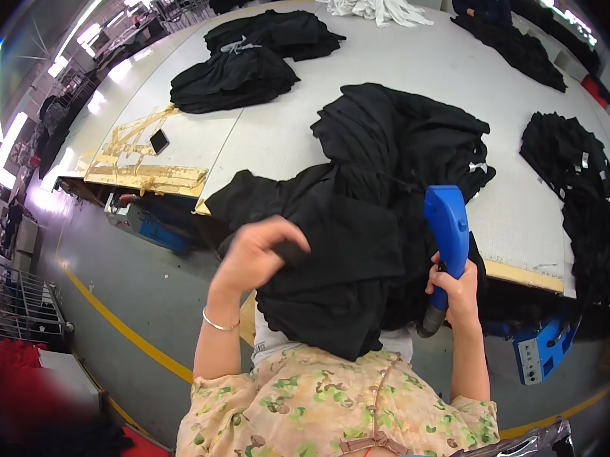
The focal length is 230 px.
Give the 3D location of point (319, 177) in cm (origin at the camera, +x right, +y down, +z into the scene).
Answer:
(2.8, -10.2, 45.5)

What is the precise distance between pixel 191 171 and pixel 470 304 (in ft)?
2.783

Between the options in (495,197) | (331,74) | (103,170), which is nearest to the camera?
(495,197)

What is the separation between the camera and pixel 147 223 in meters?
1.108

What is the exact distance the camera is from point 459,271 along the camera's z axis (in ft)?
0.929

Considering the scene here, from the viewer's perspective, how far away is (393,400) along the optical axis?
0.711 feet

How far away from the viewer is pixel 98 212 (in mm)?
1929

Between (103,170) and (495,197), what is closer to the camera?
(495,197)

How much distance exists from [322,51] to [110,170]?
4.045 feet

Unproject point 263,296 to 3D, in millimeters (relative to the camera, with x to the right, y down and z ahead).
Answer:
(-86, 140, 463)

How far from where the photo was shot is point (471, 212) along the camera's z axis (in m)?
0.501

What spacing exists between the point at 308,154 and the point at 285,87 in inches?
13.21

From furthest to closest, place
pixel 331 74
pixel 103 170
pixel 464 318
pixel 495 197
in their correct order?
1. pixel 103 170
2. pixel 331 74
3. pixel 495 197
4. pixel 464 318

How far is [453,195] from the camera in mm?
290

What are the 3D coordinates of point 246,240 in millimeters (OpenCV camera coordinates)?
(-73, 15, 284)

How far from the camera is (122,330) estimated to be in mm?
1538

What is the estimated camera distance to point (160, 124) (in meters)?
0.897

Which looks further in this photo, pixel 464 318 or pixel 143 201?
pixel 143 201

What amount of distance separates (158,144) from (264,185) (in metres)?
0.644

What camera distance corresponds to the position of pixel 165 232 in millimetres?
1252

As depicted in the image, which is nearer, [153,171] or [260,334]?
[260,334]

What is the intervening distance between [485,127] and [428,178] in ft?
0.774

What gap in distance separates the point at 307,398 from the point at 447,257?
0.878 feet
